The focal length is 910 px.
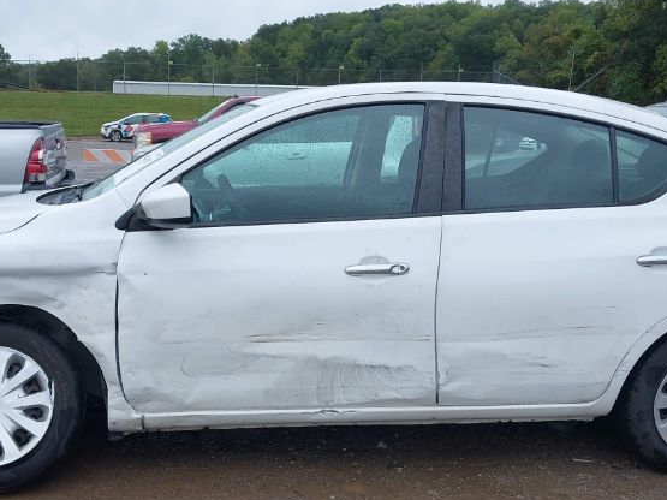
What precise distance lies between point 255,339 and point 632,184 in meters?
1.80

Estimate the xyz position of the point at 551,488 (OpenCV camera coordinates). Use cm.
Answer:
(94, 104, 398)

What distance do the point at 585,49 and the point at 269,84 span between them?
2175 centimetres

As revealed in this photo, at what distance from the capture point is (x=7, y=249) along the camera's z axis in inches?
144

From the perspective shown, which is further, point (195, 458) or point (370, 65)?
point (370, 65)

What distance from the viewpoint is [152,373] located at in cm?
372

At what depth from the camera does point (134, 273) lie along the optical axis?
367 centimetres

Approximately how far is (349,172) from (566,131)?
3.26 feet

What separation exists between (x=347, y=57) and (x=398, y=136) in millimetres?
50338

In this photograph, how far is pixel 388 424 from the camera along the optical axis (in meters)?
4.33

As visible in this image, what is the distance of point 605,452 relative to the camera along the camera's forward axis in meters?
4.41

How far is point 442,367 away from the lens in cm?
389

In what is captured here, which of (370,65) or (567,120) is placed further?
(370,65)

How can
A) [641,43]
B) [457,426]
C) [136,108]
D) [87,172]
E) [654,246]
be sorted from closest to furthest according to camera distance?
[654,246], [457,426], [87,172], [641,43], [136,108]

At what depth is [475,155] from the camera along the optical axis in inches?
158

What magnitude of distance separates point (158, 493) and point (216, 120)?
5.68ft

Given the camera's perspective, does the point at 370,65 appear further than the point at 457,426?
Yes

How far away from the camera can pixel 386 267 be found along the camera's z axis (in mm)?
3778

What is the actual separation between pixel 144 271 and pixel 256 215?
1.73ft

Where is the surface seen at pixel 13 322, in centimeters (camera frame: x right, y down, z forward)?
(-134, 30, 372)

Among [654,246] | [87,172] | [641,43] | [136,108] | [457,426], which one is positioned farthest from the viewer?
[136,108]

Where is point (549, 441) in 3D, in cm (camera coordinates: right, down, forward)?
(107, 95, 456)

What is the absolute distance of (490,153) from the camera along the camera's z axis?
4032 mm
